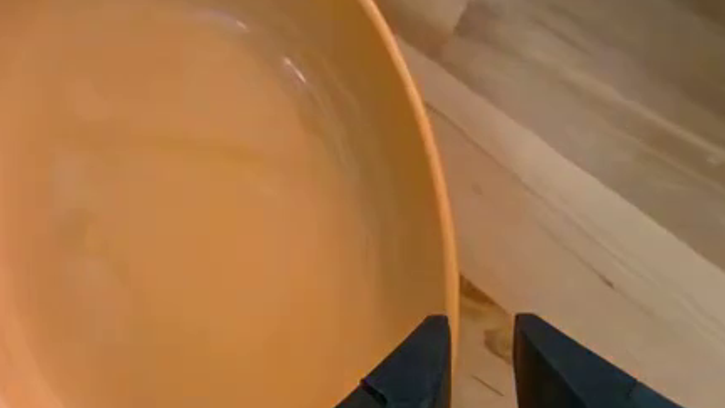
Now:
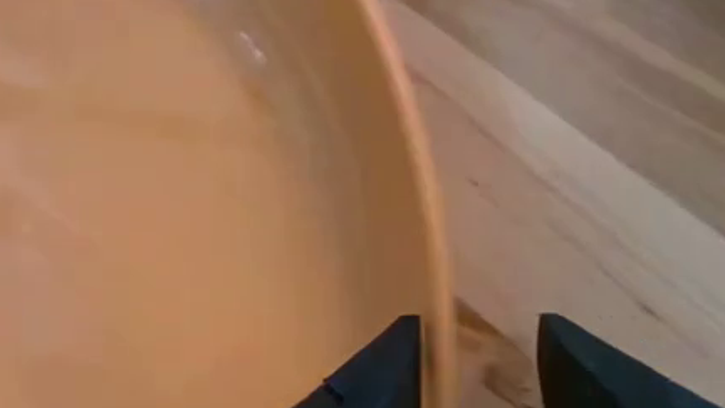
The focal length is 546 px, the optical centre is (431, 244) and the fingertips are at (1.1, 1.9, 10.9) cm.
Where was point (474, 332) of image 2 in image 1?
[475, 303]
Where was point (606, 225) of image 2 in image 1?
[575, 219]
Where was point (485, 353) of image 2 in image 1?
[484, 320]
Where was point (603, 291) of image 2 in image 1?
[573, 269]
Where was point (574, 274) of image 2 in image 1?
[551, 256]
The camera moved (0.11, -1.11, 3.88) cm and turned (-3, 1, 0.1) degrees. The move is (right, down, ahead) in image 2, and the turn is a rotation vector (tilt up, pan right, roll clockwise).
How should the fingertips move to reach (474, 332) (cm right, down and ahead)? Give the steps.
In image 1: (475, 303)
Lens distortion: small
Without the rotation = (475, 303) rotated by (3, -1, -0.1) degrees = (465, 274)
Disparity in y = 274 - 332 = -58 px
Pixels from centre = 274 - 244 = 30 px
Depth = (focal length · move down - pixels from centre · move ahead) / disparity = (546 · (-1.11) - 30 · 3.88) / (-58) = (-606.06 - 116.4) / (-58) = -722.46 / (-58) = 12.5 cm
Right of the camera = (x - centre x) · depth / focal length = (474 - 431) · 12.5 / 546 = 1.0 cm
Down from the camera = (y - centre y) · depth / focal length = (332 - 244) · 12.5 / 546 = 2.0 cm
From the fingertips = (right, down, depth) - fingertips = (1.0, 2.0, 12.5) - (1.1, 1.9, 10.9) = (-0.1, 0.1, 1.6) cm
Between the fingers? maybe
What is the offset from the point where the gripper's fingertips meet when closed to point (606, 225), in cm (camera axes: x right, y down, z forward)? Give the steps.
In image 1: (575, 219)
Lens distortion: small
Without the rotation = (575, 219) rotated by (3, -1, -0.1) degrees = (565, 190)
Disparity in x = 565 - 606 = -41 px
Pixels from centre = 565 - 431 = 134 px
Depth = (focal length · move right - pixels from centre · move ahead) / disparity = (546 · 0.11 - 134 · 3.88) / (-41) = (60.06 - 519.92) / (-41) = -459.86 / (-41) = 11.2 cm
Right of the camera = (x - centre x) · depth / focal length = (606 - 431) · 11.2 / 546 = 3.6 cm
Down from the camera = (y - centre y) · depth / focal length = (225 - 244) · 11.2 / 546 = -0.4 cm
From the fingertips = (right, down, depth) - fingertips = (3.6, -0.4, 11.2) - (1.1, 1.9, 10.9) = (2.5, -2.3, 0.3) cm
Between the fingers? no
